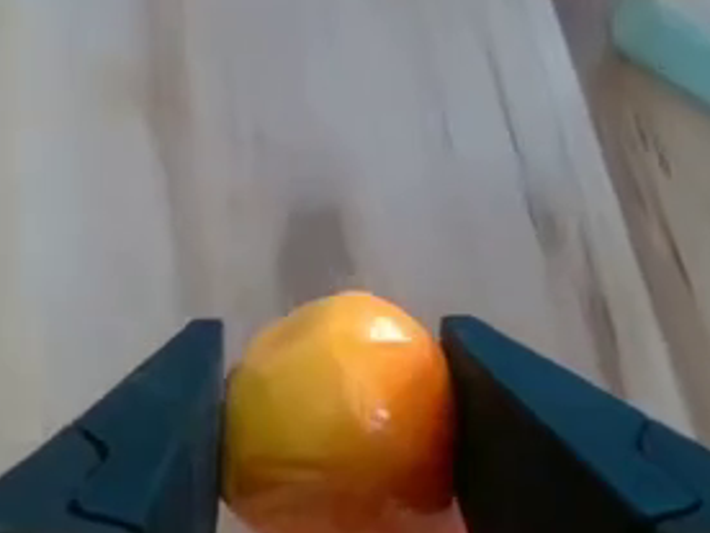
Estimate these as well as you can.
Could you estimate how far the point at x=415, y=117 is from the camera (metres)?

Approximately 0.192 metres

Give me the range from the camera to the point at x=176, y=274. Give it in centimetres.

Approximately 18.3 centimetres

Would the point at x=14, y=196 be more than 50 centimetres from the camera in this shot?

Nope

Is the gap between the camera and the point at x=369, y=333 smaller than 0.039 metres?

Nope

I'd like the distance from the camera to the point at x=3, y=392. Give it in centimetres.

Approximately 17.7 centimetres

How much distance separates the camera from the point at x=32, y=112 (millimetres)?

Approximately 199 millimetres

